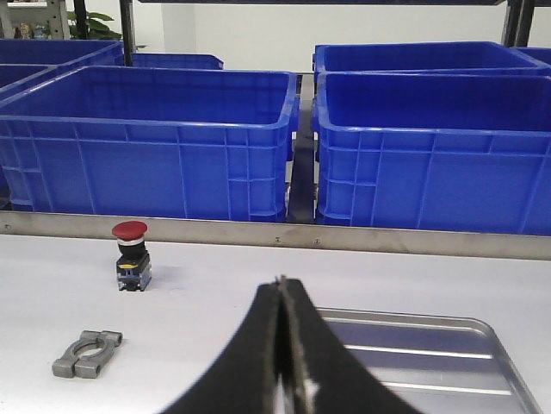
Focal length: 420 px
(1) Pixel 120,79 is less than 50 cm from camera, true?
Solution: No
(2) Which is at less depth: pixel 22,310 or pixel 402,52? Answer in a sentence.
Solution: That's pixel 22,310.
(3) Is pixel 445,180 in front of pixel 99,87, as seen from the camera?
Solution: Yes
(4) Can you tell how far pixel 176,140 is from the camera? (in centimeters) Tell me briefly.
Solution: About 55.9 cm from the camera.
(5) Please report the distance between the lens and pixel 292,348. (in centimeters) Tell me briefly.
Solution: Somewhere near 8.2 cm.
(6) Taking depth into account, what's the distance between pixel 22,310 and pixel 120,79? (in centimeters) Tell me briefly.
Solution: Looks like 51.8 cm.
